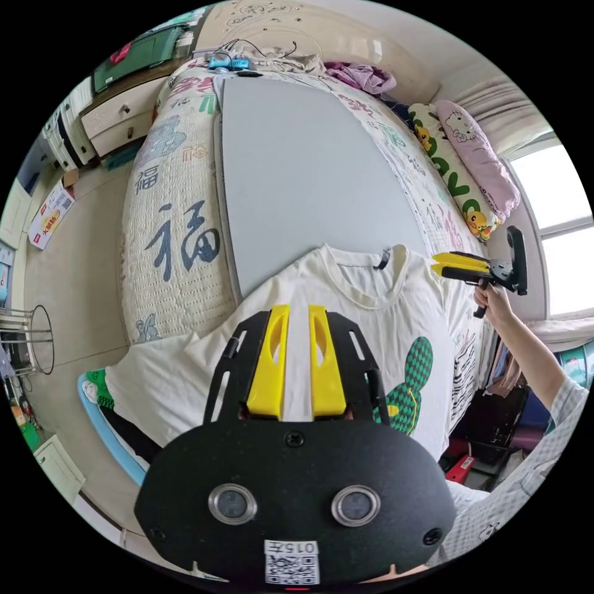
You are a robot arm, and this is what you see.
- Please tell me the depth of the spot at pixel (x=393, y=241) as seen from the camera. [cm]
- 29.3 cm
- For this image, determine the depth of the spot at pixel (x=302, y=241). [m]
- 0.222 m
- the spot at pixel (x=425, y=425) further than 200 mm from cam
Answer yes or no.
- yes
